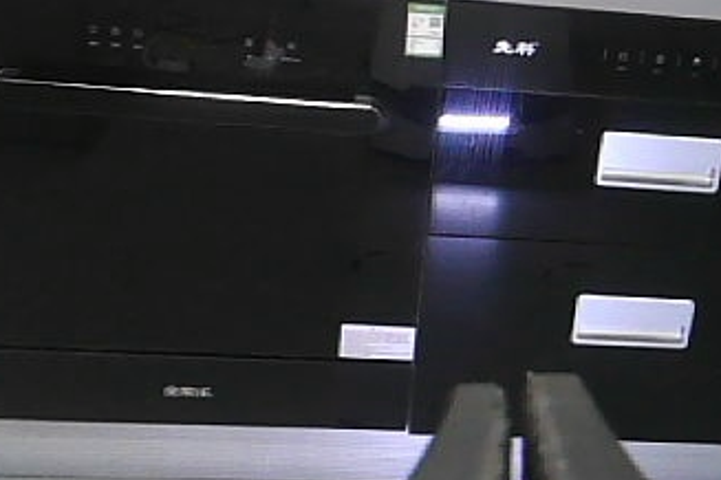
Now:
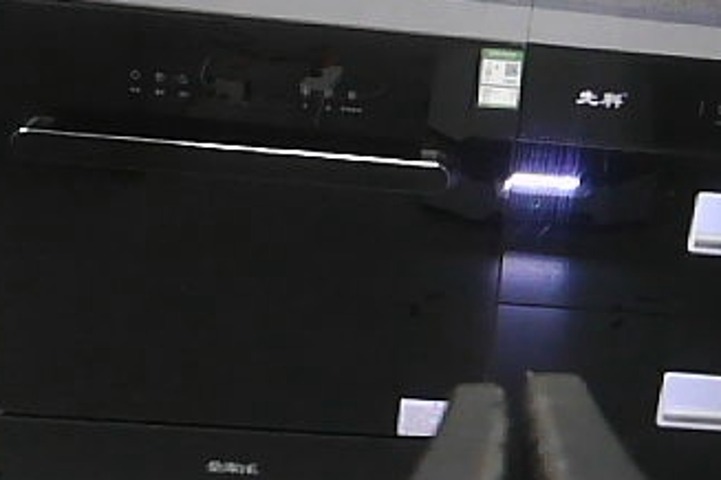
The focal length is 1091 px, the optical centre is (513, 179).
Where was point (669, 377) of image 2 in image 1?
[582, 299]
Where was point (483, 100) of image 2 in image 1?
[411, 49]
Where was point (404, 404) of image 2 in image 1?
[345, 328]
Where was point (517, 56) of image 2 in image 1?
[439, 9]
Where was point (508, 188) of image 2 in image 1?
[436, 128]
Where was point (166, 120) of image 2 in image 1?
[123, 69]
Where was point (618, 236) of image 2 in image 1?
[534, 172]
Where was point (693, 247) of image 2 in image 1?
[600, 181]
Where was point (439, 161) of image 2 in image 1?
[372, 105]
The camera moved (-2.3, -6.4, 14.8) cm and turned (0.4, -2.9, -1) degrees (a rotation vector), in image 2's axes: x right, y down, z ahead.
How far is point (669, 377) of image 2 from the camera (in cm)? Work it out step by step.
Same point in image 1: (582, 299)
Lens distortion: small
Without the rotation = (582, 299) rotated by (-0.4, 2.9, 1) degrees = (636, 309)
Parallax in y = 309 - 377 = -68 px
Pixels from centre = 309 - 179 = 130 px
Depth = (focal length × move down - pixels from centre × move ahead) / parallax = (1091 × (-6.4) - 130 × 14.8) / (-68) = (-6982.4 - 1924) / (-68) = -8906.4 / (-68) = 131.0 cm
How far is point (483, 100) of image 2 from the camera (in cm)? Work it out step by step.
Same point in image 1: (411, 49)
Lens distortion: small
Without the rotation = (411, 49) rotated by (-0.4, 2.9, 1) degrees = (469, 56)
Parallax in y = 56 - 100 = -44 px
Pixels from centre = 56 - 179 = -123 px
Depth = (focal length × move down - pixels from centre × move ahead) / parallax = (1091 × (-6.4) - (-123) × 14.8) / (-44) = (-6982.4 - (-1820.4)) / (-44) = -5162 / (-44) = 117.3 cm
